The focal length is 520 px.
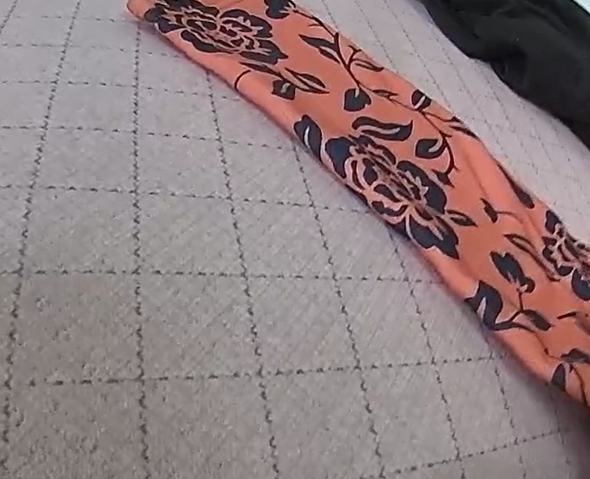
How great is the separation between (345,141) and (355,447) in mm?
135

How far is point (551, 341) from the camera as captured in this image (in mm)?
205

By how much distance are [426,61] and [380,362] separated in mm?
291

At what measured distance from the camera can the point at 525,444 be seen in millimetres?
180

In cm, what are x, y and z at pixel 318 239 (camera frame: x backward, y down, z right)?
(-19.8, 0.0, 0.9)

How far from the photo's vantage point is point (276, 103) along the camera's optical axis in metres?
0.235

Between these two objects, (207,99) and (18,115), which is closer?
(18,115)

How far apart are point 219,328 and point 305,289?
0.124ft

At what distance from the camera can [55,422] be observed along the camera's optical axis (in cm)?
11.4

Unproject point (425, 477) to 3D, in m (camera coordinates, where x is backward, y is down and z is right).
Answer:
(-0.149, 0.071, 0.045)

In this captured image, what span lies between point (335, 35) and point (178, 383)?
0.250m

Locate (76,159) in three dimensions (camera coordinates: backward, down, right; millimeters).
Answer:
(-178, -32, -78)

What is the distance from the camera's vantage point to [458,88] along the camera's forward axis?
37.8 cm

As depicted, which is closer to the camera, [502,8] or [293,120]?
[293,120]

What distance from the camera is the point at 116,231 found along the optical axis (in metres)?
0.161

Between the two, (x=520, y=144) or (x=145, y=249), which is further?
(x=520, y=144)

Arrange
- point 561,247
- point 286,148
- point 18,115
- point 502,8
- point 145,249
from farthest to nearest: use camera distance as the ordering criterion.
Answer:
1. point 502,8
2. point 561,247
3. point 286,148
4. point 18,115
5. point 145,249

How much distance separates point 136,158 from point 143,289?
2.43 inches

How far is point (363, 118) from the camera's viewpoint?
0.257m

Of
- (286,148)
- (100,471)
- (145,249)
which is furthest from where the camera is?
(286,148)

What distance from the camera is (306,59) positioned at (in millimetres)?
278

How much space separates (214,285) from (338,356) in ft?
0.150

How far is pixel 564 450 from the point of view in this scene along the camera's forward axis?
0.189 meters
